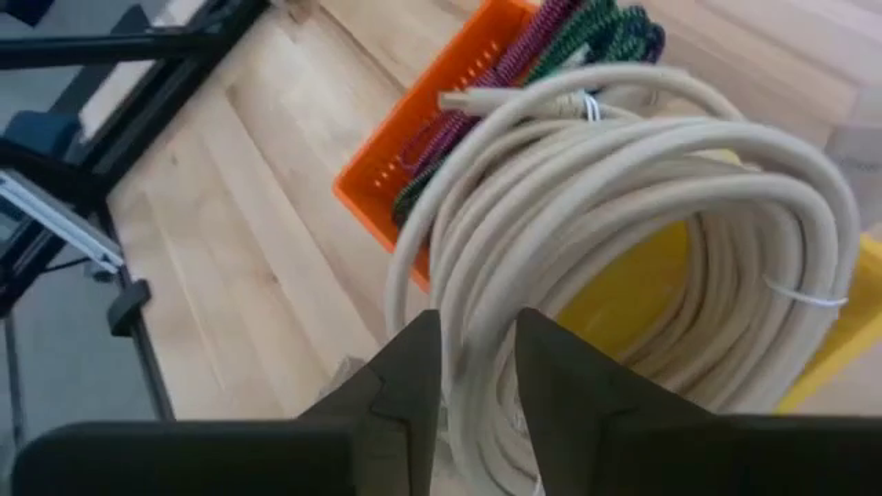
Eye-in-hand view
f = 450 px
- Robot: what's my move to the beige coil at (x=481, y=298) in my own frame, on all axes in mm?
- 0 mm to the right, 6 mm up and 2 mm forward
